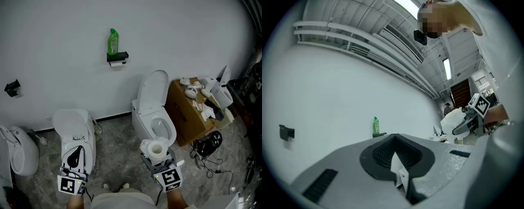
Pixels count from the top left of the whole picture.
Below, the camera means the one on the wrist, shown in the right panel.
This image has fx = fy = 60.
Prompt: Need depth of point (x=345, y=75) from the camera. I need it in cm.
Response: About 78 centimetres from the camera.

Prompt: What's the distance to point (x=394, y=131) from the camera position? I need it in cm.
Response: Point (x=394, y=131) sits about 100 centimetres away.

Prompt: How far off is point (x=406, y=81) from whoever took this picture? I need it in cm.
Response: 203 centimetres, roughly.

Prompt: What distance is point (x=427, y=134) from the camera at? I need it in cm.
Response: Close to 169 centimetres.

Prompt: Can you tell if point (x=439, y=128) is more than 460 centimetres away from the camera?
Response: No

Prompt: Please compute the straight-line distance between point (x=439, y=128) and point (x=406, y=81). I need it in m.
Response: About 3.24 metres, straight-line.

